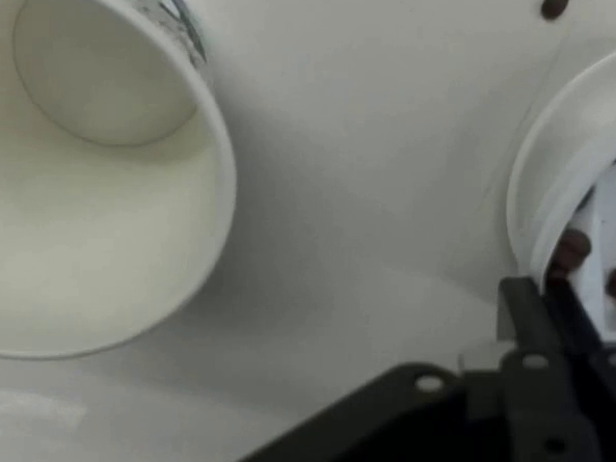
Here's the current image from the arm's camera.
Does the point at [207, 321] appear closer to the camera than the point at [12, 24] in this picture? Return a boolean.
False
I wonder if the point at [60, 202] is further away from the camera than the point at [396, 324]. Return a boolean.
False
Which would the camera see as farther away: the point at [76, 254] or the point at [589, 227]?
It would be the point at [76, 254].
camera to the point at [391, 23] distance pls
Its depth is about 0.265 meters.
